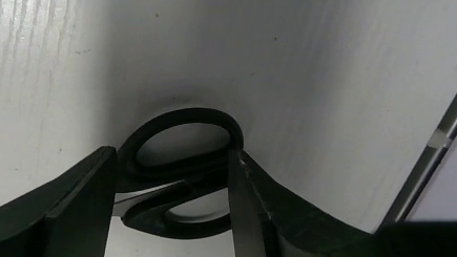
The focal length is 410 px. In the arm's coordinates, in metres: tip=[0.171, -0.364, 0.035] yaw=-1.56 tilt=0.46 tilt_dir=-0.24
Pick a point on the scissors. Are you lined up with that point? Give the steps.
Scissors: pixel (183, 180)
Where the gripper would land: (166, 134)
Offset right in the picture: about 0.007 m
Offset up in the picture: about -0.022 m
Picture right, in the arm's axes = (cos(yaw), sin(yaw)) = (cos(-1.56), sin(-1.56)) = (0.011, -1.000)
Picture up, in the arm's axes = (-sin(yaw), cos(yaw)) = (1.000, 0.011)
Move = offset right * picture right + offset up * picture up = 0.007 * (0.011, -1.000) + (-0.022) * (1.000, 0.011) = (-0.022, -0.007) m
Target = tip + move = (0.171, -0.364) + (-0.022, -0.007) = (0.149, -0.371) m
Distance to move = sqrt((-0.022)^2 + (-0.007)^2) = 0.023 m
Lined up (within 0.02 m)? 0.023 >= 0.02, so no
